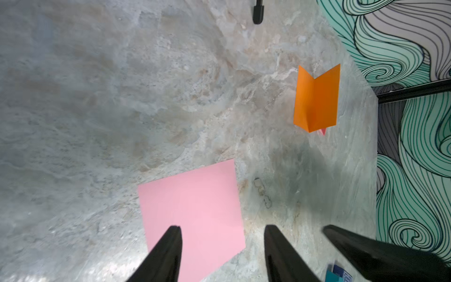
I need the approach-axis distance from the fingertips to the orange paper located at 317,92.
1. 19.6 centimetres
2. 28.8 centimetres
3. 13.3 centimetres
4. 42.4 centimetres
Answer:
2
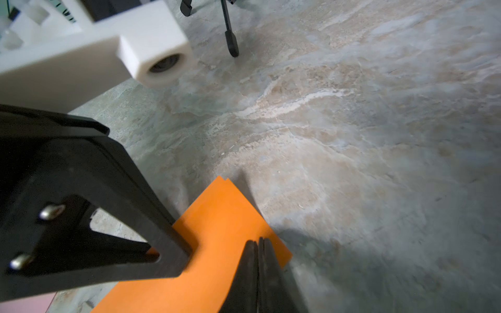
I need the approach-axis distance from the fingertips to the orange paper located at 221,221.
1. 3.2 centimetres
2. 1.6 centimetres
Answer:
2
